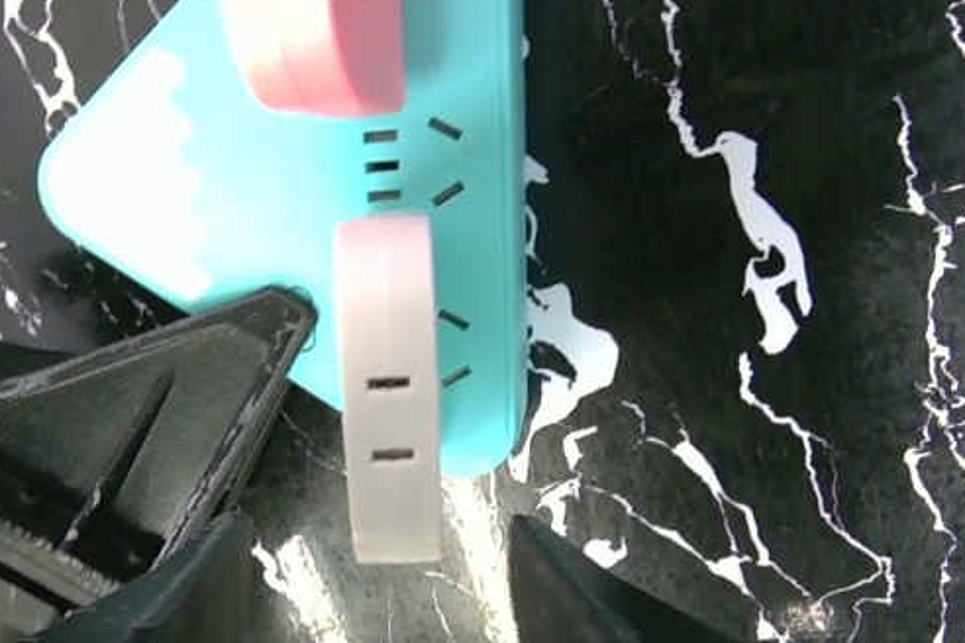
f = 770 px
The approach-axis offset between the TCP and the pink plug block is 4.1 centimetres.
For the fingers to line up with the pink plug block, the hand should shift 0.9 centimetres left.
